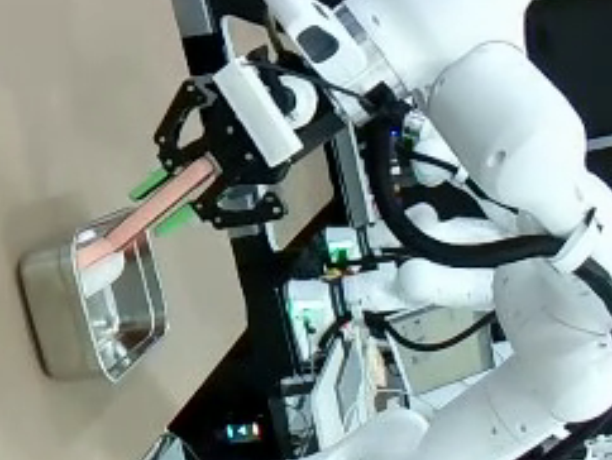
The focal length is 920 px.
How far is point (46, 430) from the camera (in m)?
0.717
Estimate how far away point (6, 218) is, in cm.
72.5
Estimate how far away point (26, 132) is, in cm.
78.6
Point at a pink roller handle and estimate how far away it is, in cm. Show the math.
Pixel: (178, 190)
Edges: (77, 266), (214, 163)
Size in the image = sqrt((214 - 77)^2 + (266 - 163)^2) = 171 px
Real size ≈ 13.7 cm
Distance = focal length * real size / size in the image = 920 * 13.7 / 171 = 73.7 cm
